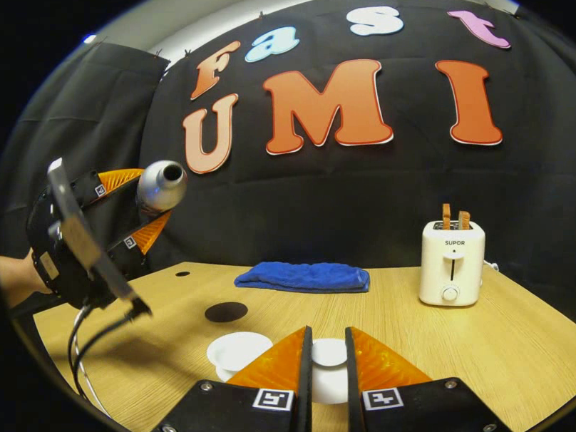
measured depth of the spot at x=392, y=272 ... 58.2 centimeters
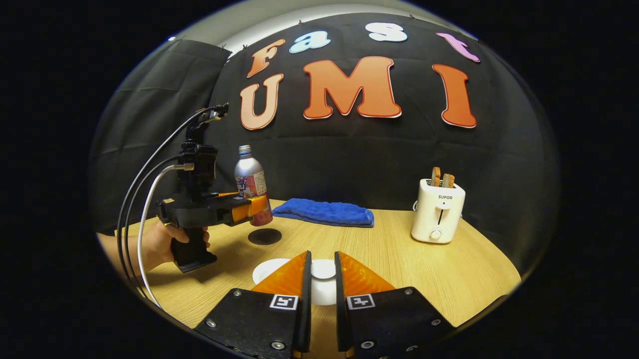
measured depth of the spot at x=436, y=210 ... 30.2 centimeters
